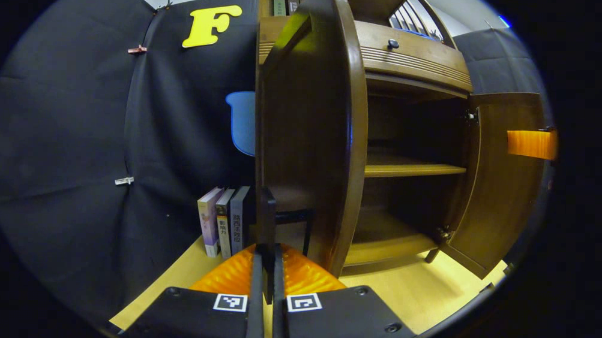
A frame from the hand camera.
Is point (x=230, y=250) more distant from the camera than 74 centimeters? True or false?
False.

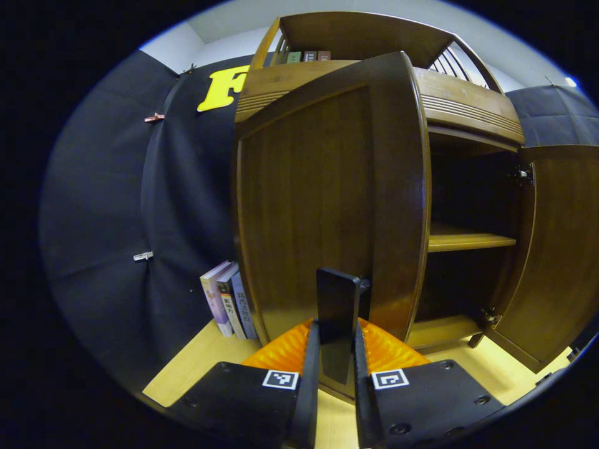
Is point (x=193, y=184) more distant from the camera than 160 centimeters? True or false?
False.

